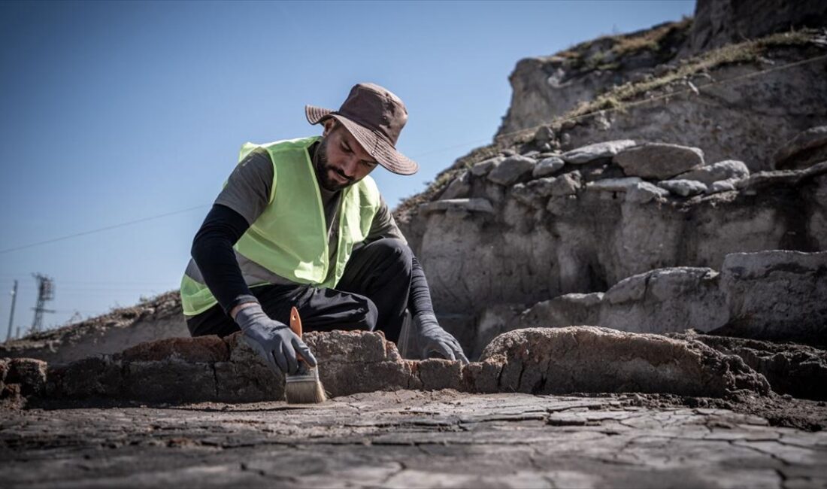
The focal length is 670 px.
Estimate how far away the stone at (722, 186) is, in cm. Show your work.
Endpoints: (707, 188), (736, 184)
Physical size ≈ 25.9 cm
Size in the image = √((736 − 707)² + (188 − 184)²) = 29 px
Distance = focal length × physical size ÷ size in the image = 670 × 25.9 ÷ 29 = 598.4 cm
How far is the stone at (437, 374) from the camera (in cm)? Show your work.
Endpoints: (418, 374), (462, 374)
Physical size ≈ 18.7 cm
Size in the image = 462 − 418 = 44 px
Distance = focal length × physical size ÷ size in the image = 670 × 18.7 ÷ 44 = 284.8 cm
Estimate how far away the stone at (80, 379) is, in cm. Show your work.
Endpoints: (46, 380), (122, 374)
Physical size ≈ 31.0 cm
Size in the image = √((122 − 46)² + (380 − 374)²) = 76 px
Distance = focal length × physical size ÷ size in the image = 670 × 31.0 ÷ 76 = 273.3 cm
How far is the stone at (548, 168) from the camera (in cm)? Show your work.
Endpoints: (532, 174), (564, 161)
Physical size ≈ 37.8 cm
Size in the image = √((564 − 532)² + (174 − 161)²) = 35 px
Distance = focal length × physical size ÷ size in the image = 670 × 37.8 ÷ 35 = 723.6 cm
